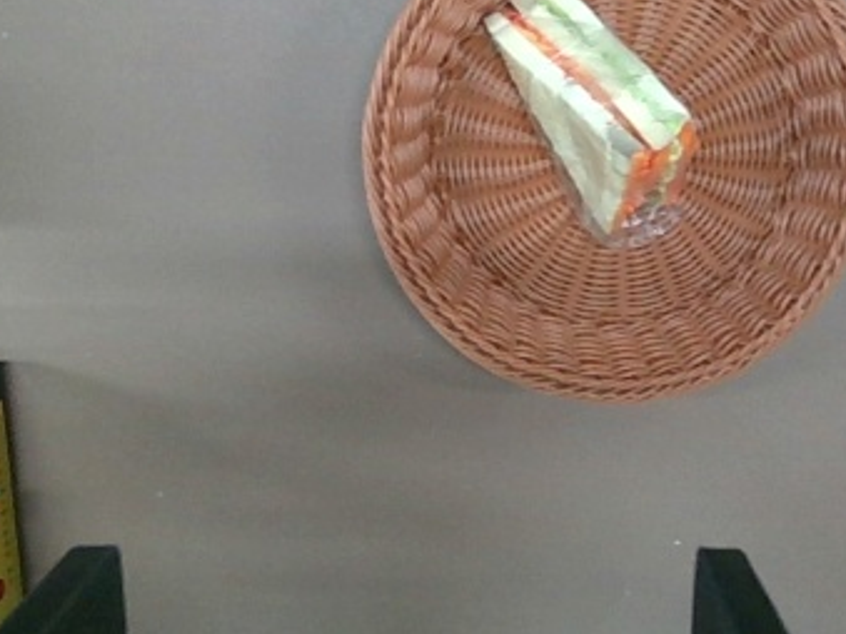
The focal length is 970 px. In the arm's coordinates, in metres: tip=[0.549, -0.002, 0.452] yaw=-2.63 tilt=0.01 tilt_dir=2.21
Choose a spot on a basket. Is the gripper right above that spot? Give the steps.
Basket: at (435, 193)
Spot straight below the gripper: (463, 212)
Offset right in the image ≈ -0.017 m
Offset up in the image ≈ 0.013 m
Image right, in the arm's axes = (cos(yaw), sin(yaw)) = (cos(-2.63), sin(-2.63)) = (-0.872, -0.490)
Image up, in the arm's axes = (-sin(yaw), cos(yaw)) = (0.490, -0.872)
Move = offset right × image right + offset up × image up = -0.017 × (-0.872, -0.490) + 0.013 × (0.490, -0.872) = (0.021, -0.003) m
Target = tip + move = (0.549, -0.002) + (0.021, -0.003) = (0.570, -0.005) m
Distance to move = √(0.021² + (-0.003)²) = 0.021 m
Lined up (within 0.02 m)? 0.021 ≥ 0.02, so no
